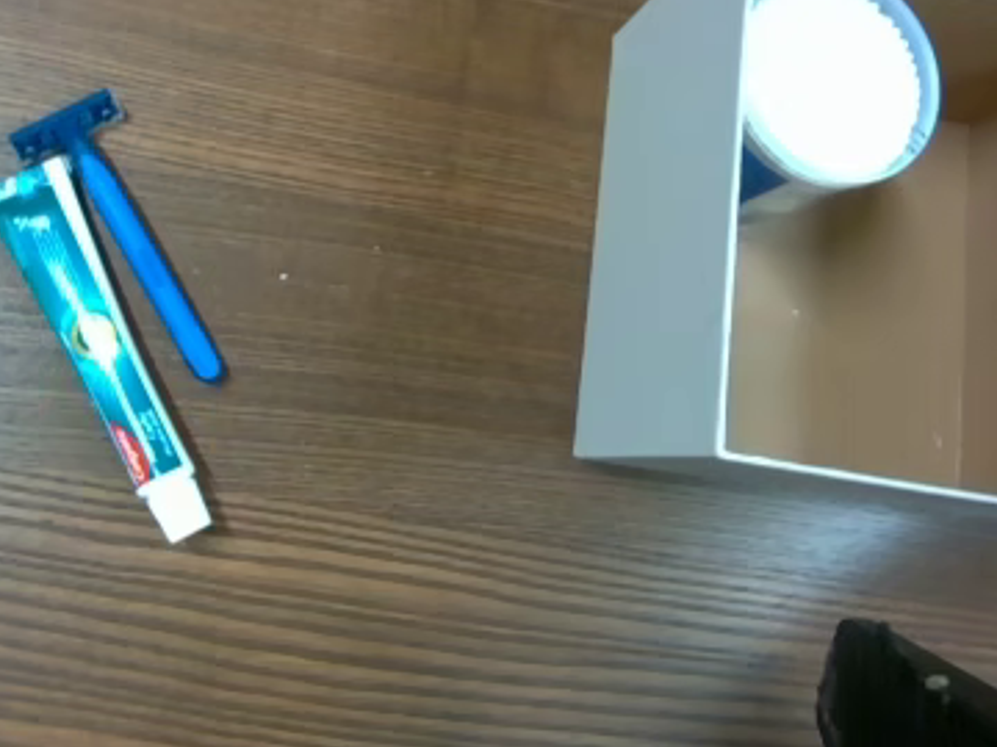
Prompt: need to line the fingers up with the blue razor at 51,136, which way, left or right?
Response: left

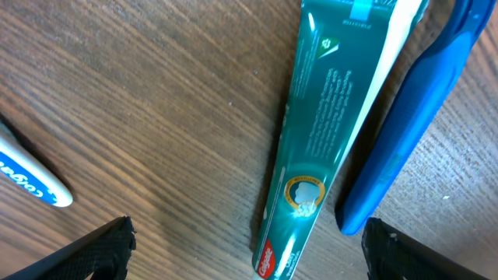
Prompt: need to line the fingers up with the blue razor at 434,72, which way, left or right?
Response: right

